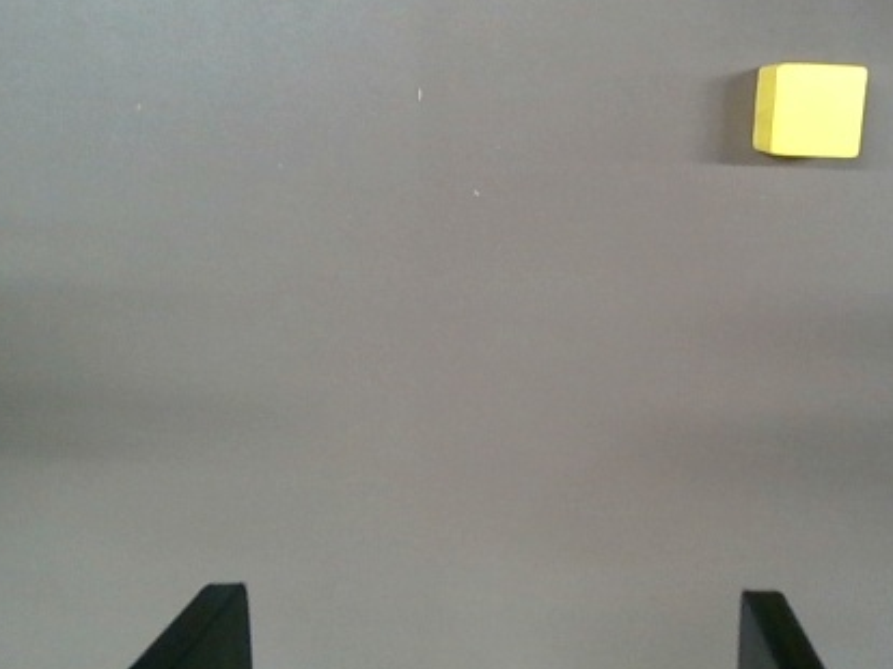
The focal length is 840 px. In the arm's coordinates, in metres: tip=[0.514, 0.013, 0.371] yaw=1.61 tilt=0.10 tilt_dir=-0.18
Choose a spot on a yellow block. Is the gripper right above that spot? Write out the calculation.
Yellow block: pixel (807, 108)
Where the gripper would land: (547, 273)
Gap right in the image ≈ 0.145 m
Gap up in the image ≈ 0.100 m
Image right, in the arm's axes = (cos(yaw), sin(yaw)) = (cos(1.61), sin(1.61)) = (-0.039, 0.999)
Image up, in the arm's axes = (-sin(yaw), cos(yaw)) = (-0.999, -0.039)
Move = gap right × image right + gap up × image up = 0.145 × (-0.039, 0.999) + 0.100 × (-0.999, -0.039) = (-0.106, 0.141) m
Goal = tip + move = (0.514, 0.013) + (-0.106, 0.141) = (0.408, 0.154) m
Length of the move = √((-0.106)² + 0.141²) = 0.176 m
Lined up (within 0.02 m)? 0.176 ≥ 0.02, so no
